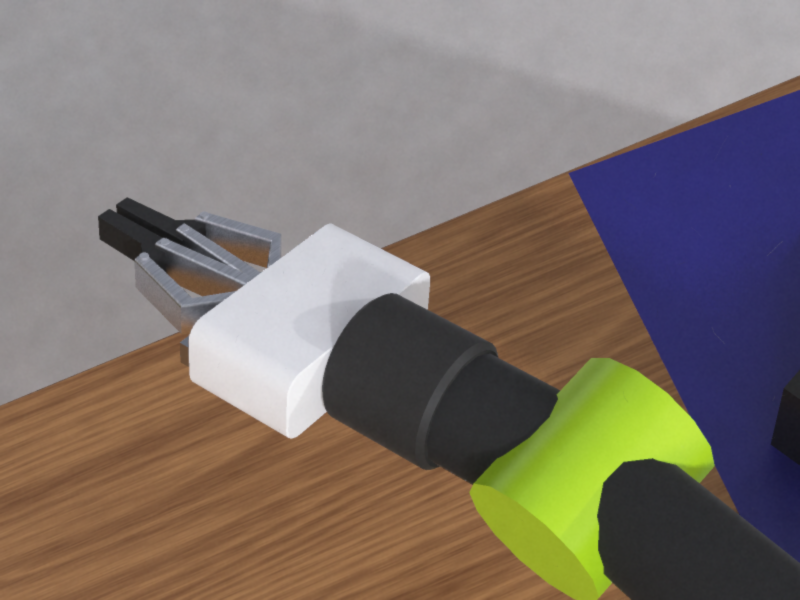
### Say which is more distant from the camera: point (565, 246) or point (222, 220).
[a] point (565, 246) [b] point (222, 220)
a

### So how far away from us is point (780, 443) in this picture?
[a] 203.3 cm [b] 141.3 cm [c] 98.3 cm [d] 68.3 cm
c

### Find the depth of point (13, 33).
[a] 236.2 cm [b] 32.6 cm [c] 122.1 cm [d] 63.1 cm
a

